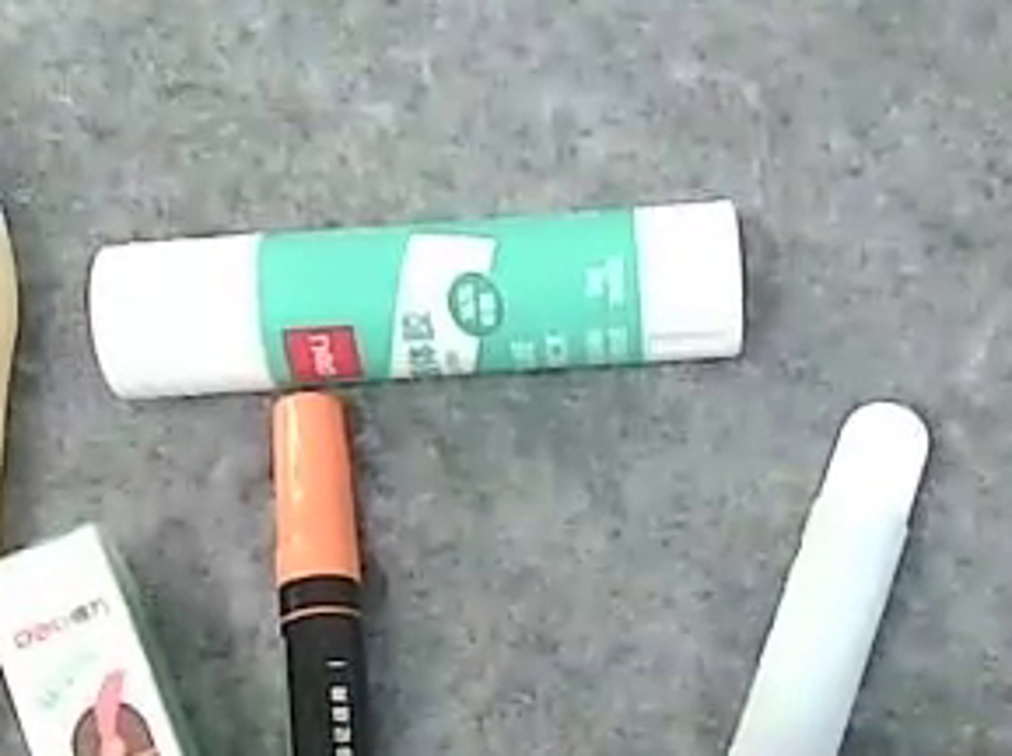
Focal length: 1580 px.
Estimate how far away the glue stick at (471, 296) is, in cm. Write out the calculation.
Real size ≈ 8.1 cm
Endpoints: (94, 324), (740, 277)
Apparent size = √((740 − 94)² + (324 − 277)²) = 648 px
Depth = focal length × real size ÷ apparent size = 1580 × 8.1 ÷ 648 = 19.8 cm
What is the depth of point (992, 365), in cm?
20.5
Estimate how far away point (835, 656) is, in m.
0.19
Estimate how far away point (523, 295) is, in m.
0.20
